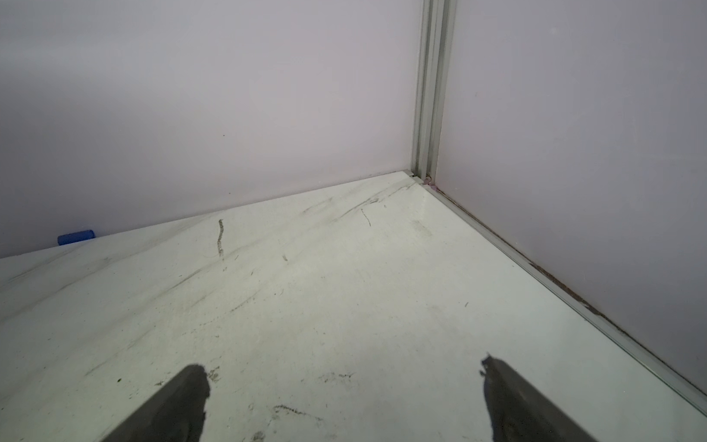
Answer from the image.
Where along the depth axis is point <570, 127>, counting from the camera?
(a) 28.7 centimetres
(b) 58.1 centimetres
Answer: a
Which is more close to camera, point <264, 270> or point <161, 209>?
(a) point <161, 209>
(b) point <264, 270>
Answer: b
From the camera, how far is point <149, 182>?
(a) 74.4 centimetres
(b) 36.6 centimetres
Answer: b
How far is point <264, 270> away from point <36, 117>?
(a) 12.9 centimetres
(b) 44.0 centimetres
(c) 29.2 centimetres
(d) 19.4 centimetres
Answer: c
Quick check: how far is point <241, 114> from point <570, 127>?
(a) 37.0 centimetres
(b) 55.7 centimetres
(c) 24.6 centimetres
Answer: a
